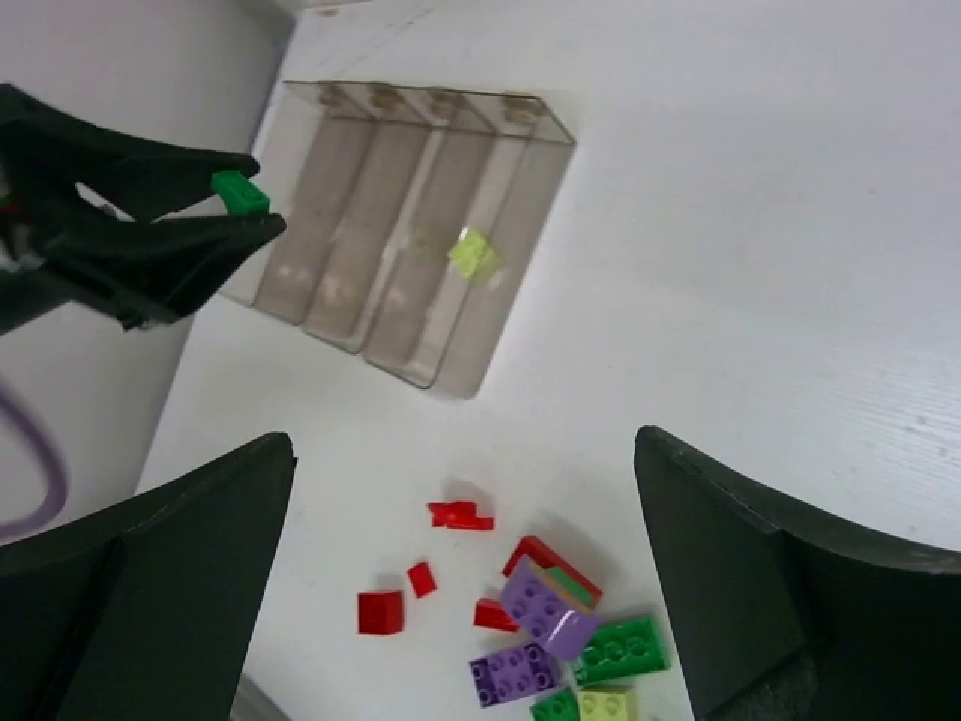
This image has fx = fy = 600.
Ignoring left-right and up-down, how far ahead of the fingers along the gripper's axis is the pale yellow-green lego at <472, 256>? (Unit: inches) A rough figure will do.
Roughly 12 in
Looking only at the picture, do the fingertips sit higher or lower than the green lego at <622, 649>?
Higher
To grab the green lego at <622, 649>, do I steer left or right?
Right
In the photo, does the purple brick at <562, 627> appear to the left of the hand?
No
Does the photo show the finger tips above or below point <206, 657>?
Above
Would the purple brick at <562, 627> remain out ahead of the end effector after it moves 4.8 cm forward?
No
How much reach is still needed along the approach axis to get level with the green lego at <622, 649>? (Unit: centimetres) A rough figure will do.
Roughly 2 cm
